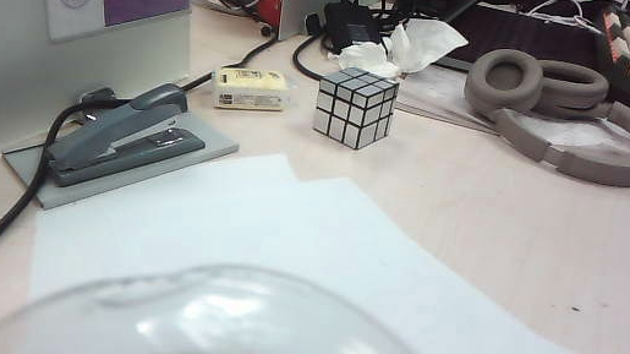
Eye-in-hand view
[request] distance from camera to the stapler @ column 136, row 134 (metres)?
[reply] 0.461
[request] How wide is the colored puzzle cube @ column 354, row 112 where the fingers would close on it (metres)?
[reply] 0.075
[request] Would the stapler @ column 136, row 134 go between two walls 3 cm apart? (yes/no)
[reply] No
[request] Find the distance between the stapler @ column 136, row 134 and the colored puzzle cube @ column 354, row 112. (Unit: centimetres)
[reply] 20.5
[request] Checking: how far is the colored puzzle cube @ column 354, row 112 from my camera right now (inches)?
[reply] 20.9
